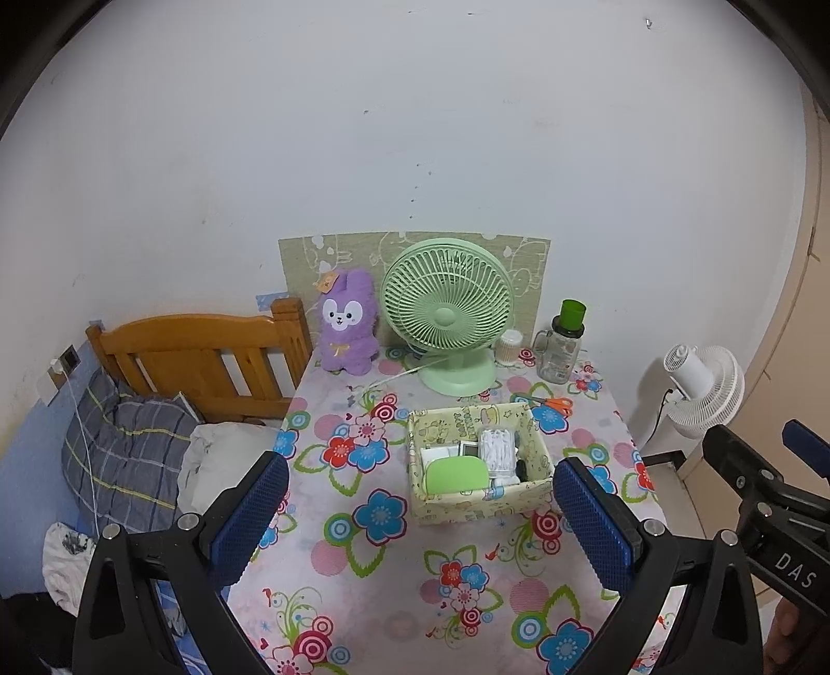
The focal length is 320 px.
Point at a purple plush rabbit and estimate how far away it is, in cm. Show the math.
Pixel: (350, 345)
Endpoints: (349, 270), (349, 373)
Size in the image = 373 - 270 = 103 px
Real size ≈ 22.4 cm
Distance from the camera = focal length * real size / size in the image = 320 * 22.4 / 103 = 69.6 cm
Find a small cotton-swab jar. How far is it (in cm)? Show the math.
Pixel: (508, 345)
Endpoints: (503, 364), (512, 329)
Size in the image = sqrt((512 - 503)^2 + (364 - 329)^2) = 36 px
Real size ≈ 8.5 cm
Distance from the camera = focal length * real size / size in the image = 320 * 8.5 / 36 = 75.6 cm
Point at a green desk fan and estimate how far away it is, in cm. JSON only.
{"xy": [445, 294], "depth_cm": 46.4}
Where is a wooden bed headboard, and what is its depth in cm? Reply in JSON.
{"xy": [180, 350], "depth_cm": 76.1}
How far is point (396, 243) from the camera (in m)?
0.64
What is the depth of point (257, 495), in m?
0.09
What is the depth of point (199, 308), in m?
0.72
